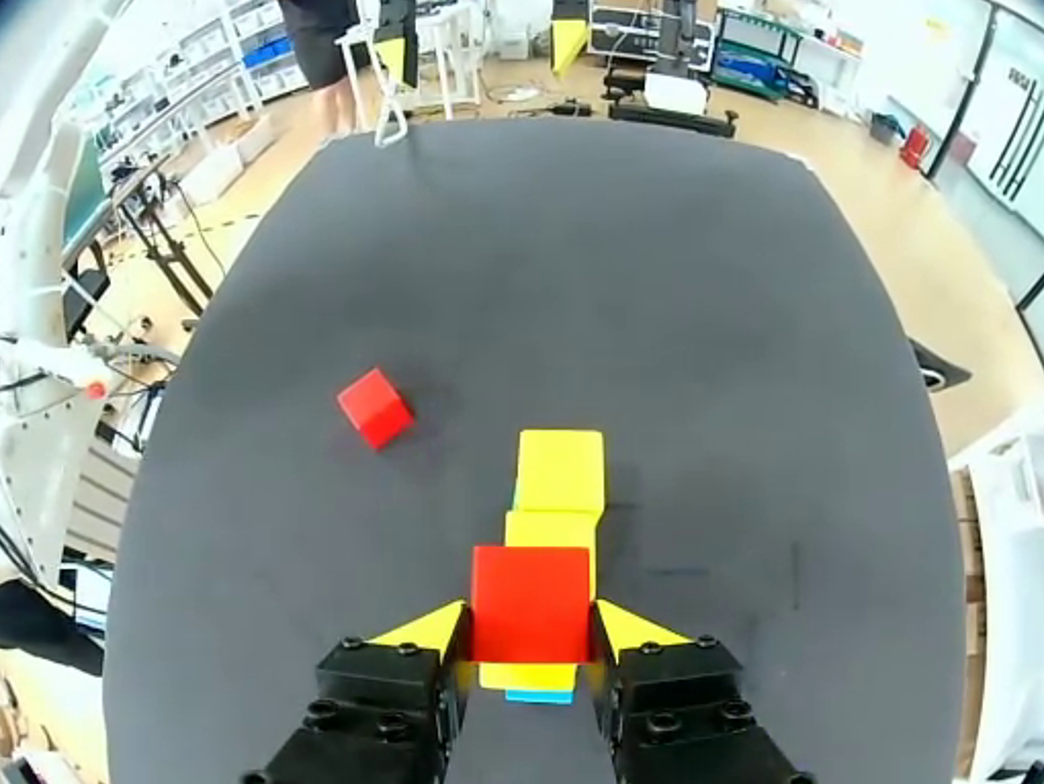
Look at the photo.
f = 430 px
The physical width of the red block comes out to 3.2 cm.
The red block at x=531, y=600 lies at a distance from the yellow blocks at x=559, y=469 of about 6.8 cm.
